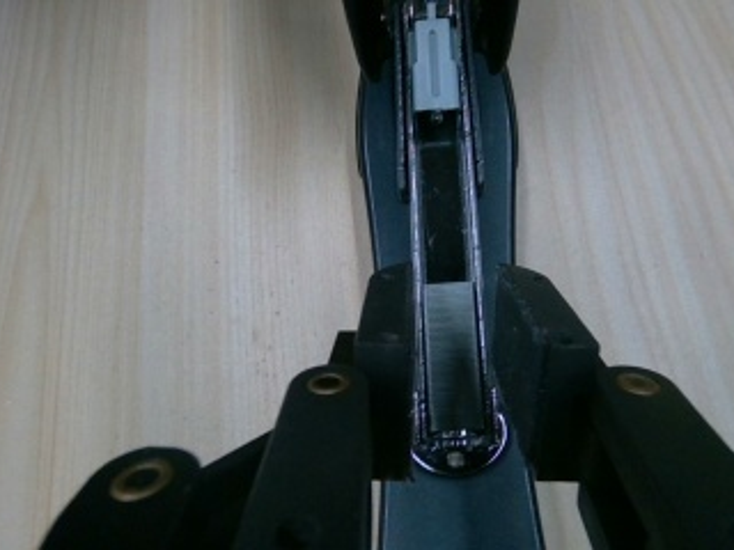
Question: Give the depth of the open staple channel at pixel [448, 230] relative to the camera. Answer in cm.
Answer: 13.1 cm

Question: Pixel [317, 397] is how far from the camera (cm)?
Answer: 6.6 cm

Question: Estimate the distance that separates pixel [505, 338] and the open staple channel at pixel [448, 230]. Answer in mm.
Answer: 48 mm

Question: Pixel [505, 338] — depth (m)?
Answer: 0.089 m

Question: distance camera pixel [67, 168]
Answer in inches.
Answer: 7.6 in

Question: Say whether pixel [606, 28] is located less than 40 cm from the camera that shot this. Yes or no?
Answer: Yes

